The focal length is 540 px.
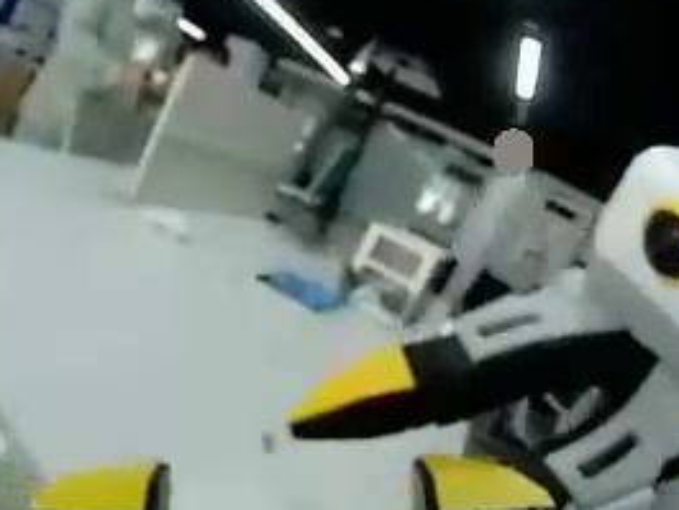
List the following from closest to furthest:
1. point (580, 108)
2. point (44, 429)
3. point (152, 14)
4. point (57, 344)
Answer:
point (44, 429) < point (57, 344) < point (152, 14) < point (580, 108)

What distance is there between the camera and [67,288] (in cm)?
61.1

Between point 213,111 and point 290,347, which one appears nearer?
point 290,347

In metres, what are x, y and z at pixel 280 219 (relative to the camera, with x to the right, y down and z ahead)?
(-0.224, -0.137, 2.074)

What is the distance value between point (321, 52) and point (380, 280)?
4590 millimetres

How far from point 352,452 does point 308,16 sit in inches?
209.87

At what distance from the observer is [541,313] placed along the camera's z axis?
0.197 metres

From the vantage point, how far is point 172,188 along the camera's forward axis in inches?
50.68

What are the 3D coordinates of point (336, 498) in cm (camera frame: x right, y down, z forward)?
(0.2, 23.0, 47.9)

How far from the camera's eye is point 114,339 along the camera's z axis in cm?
55.8

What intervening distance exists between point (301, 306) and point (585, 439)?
3.056 feet

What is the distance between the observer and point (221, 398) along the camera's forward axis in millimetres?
562

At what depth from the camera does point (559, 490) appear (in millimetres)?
136

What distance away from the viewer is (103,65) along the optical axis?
1.383 m

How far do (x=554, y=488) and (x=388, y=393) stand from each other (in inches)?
2.46

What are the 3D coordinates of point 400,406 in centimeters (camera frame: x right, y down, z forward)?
(2.1, 5.0, 17.5)

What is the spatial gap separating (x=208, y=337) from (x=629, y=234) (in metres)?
0.610

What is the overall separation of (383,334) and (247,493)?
760 mm

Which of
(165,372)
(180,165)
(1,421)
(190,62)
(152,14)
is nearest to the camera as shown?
(1,421)

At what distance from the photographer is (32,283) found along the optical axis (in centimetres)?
56.4

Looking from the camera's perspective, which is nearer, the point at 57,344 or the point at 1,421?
the point at 1,421

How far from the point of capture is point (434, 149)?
224.69 inches

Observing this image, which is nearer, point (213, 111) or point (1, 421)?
point (1, 421)
